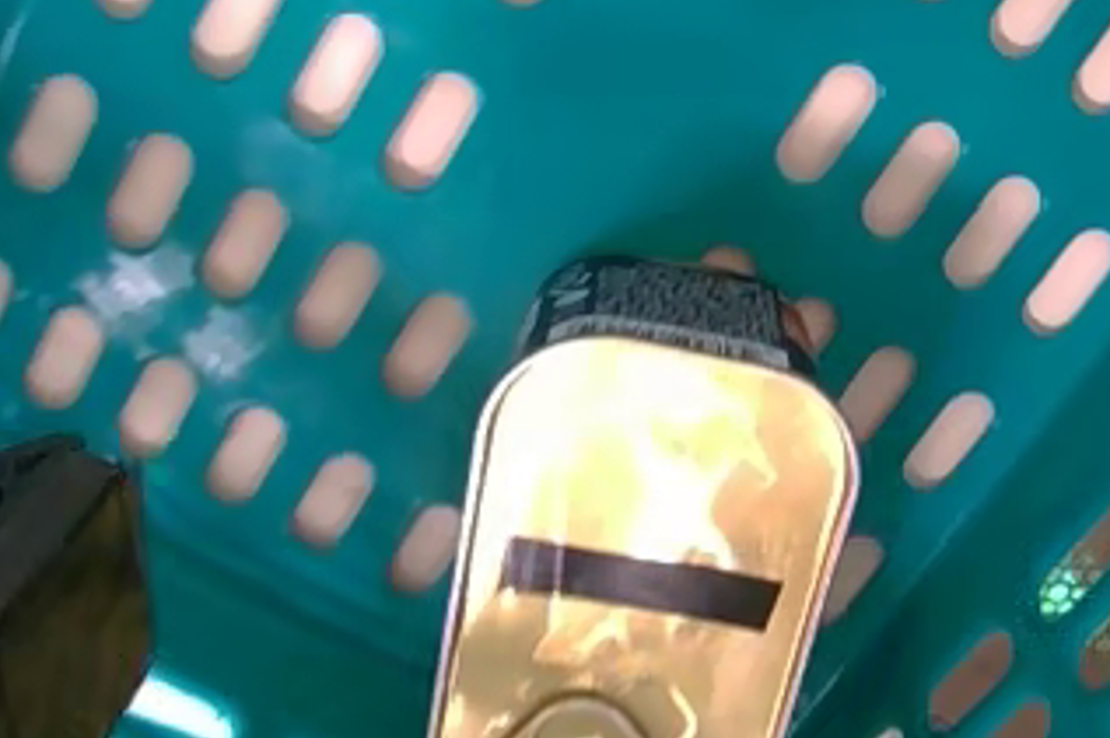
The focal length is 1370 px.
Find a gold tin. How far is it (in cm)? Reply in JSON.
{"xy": [639, 652], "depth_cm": 21.4}
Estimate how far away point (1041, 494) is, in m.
0.249
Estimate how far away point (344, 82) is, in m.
0.228
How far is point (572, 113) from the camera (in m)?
0.230
